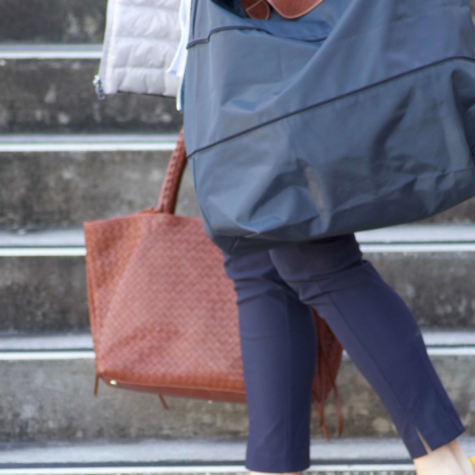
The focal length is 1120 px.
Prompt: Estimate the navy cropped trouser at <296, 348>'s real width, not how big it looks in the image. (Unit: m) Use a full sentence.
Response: The real-world width of the navy cropped trouser at <296, 348> is close to 0.390 metres.

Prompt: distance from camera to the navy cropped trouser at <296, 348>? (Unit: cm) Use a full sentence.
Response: The navy cropped trouser at <296, 348> has a depth from the camera of 160.0 centimetres.

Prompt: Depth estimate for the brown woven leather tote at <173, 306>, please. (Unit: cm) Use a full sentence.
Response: In this image, the depth of the brown woven leather tote at <173, 306> is roughly 176.5 centimetres.

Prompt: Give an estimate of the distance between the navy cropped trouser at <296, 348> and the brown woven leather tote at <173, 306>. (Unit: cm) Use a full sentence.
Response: distance from the navy cropped trouser at <296, 348> to the brown woven leather tote at <173, 306> is roughly 25.8 centimetres

